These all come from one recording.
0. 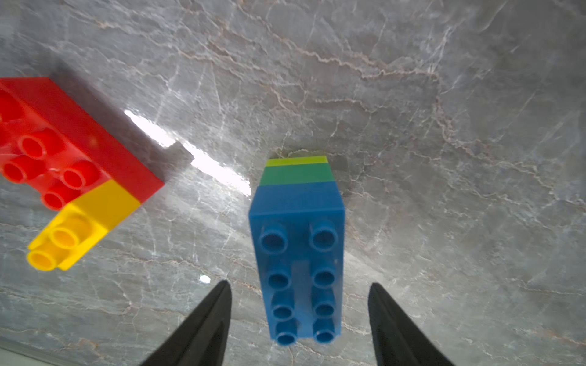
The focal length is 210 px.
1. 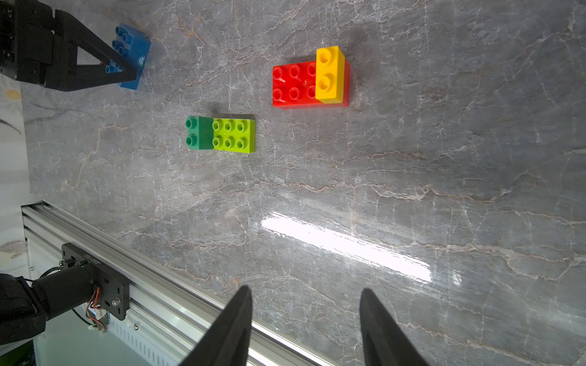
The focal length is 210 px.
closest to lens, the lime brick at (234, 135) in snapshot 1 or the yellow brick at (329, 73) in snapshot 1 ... The yellow brick.
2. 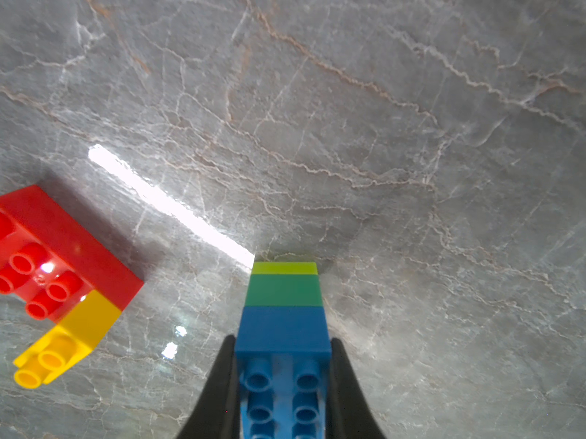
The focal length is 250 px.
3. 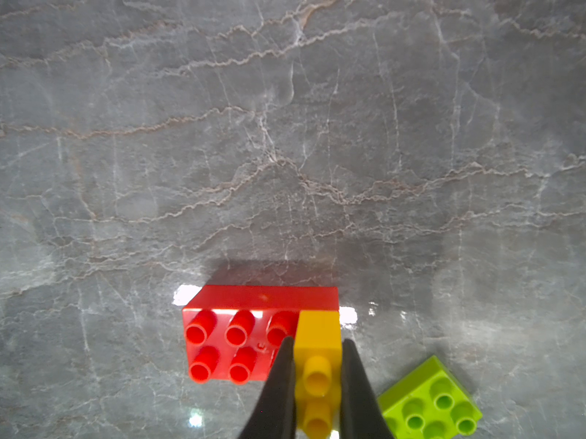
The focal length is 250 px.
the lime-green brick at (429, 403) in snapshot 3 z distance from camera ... 10.0 cm.
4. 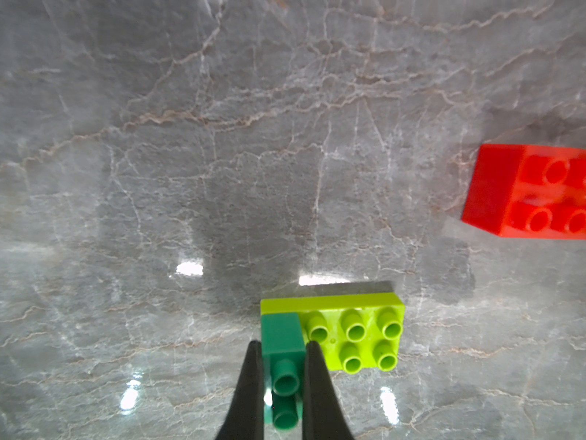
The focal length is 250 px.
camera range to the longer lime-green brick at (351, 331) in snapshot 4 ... 9.9 cm.
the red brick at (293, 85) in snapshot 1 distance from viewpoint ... 17.9 cm.
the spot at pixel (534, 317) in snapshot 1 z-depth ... 14.2 cm.
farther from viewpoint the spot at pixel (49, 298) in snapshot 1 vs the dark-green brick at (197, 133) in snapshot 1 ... The spot at pixel (49, 298) in snapshot 1.
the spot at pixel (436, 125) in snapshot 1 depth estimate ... 15.4 cm.
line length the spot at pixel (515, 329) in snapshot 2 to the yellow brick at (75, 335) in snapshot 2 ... 21.7 cm.
